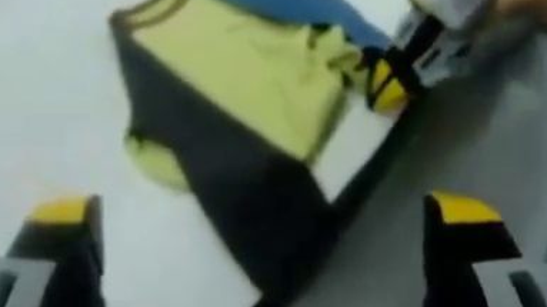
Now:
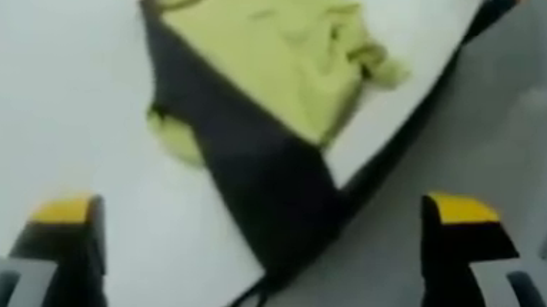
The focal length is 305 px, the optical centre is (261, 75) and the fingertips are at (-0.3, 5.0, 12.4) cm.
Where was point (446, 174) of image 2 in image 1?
[440, 181]
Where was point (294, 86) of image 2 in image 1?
[274, 100]
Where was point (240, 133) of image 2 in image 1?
[223, 154]
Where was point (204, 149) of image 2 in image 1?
[188, 172]
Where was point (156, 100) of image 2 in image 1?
[133, 124]
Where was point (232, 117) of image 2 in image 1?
[212, 137]
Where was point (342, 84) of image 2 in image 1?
[323, 95]
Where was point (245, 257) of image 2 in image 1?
[240, 281]
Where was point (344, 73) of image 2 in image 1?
[325, 83]
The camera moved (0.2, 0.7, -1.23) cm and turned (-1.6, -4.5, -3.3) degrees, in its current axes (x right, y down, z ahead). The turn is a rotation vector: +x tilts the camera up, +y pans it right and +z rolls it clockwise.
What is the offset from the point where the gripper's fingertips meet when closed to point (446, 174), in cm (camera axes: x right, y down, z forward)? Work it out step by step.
In image 1: (440, 181)
Lens distortion: too large to triangulate
Estimated depth ≈ 26.3 cm
Right of the camera ≈ 19.3 cm
Down from the camera ≈ 10.4 cm
Offset = (right, down, depth) − fingertips = (19.3, 10.4, 26.3) − (-0.3, 5.0, 12.4) = (19.6, 5.4, 13.9) cm
If I closed now, would that point be between the fingertips? no
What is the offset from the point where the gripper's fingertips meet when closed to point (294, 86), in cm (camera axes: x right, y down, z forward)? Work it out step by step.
In image 1: (274, 100)
Lens distortion: small
Corrected for the turn = (274, 100) rotated by (1.6, 4.5, 3.3) degrees = (297, 93)
Disparity in y = 93 − 86 = 7 px, too small to triangulate
Estimated depth ≈ 33.4 cm
Right of the camera = (x − centre x) × depth ÷ focal length = (294 − 261) × 33.4 ÷ 305 = 3.6 cm
Down from the camera = (y − centre y) × depth ÷ focal length = (86 − 75) × 33.4 ÷ 305 = 1.2 cm
Offset = (right, down, depth) − fingertips = (3.6, 1.2, 33.4) − (-0.3, 5.0, 12.4) = (3.9, -3.8, 21.0) cm
If I closed now, would that point be between the fingertips? no
